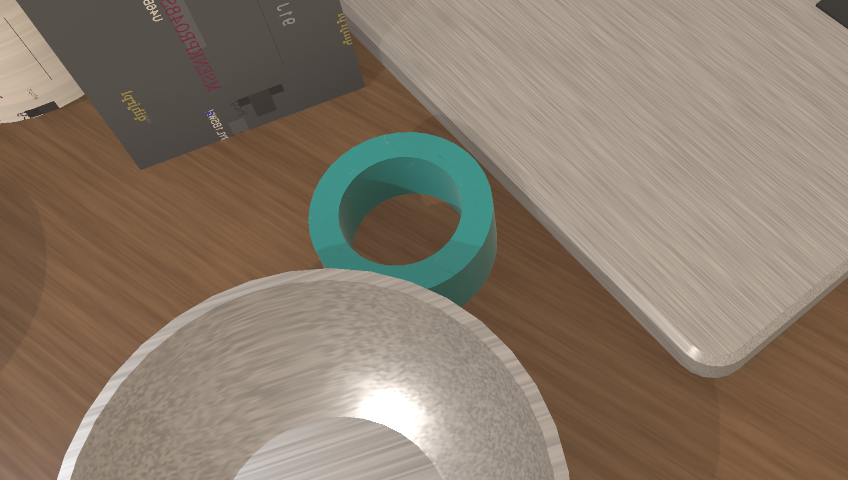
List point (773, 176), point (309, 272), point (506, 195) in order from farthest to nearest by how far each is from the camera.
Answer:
point (506, 195) → point (773, 176) → point (309, 272)

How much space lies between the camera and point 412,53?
27.3 centimetres

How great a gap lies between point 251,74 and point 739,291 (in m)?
0.142

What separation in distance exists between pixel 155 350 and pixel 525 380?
8.4cm

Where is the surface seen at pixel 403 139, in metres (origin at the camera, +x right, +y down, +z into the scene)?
(-0.005, -0.027, 0.250)

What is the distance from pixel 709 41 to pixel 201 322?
157 mm

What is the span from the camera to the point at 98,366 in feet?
0.825

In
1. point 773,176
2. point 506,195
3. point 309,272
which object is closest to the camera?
point 309,272

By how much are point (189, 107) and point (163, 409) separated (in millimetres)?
89

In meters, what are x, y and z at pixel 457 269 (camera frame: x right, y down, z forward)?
(0.008, 0.007, 0.230)

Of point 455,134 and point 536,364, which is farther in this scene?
point 455,134

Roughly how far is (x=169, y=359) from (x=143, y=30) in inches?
3.26

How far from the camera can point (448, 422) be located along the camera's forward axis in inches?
8.73

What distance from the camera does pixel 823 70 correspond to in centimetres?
25.2

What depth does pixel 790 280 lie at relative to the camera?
0.226 m

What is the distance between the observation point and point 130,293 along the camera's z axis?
26.1 cm

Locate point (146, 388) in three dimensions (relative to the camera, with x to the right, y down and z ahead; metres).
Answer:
(-0.064, 0.034, 0.216)

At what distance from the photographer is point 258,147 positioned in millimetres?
279

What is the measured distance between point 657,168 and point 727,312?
1.69 inches

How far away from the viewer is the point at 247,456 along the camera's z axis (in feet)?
0.755

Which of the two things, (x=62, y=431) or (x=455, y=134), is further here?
(x=455, y=134)

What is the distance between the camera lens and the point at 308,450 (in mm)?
229

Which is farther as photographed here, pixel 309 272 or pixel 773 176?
pixel 773 176
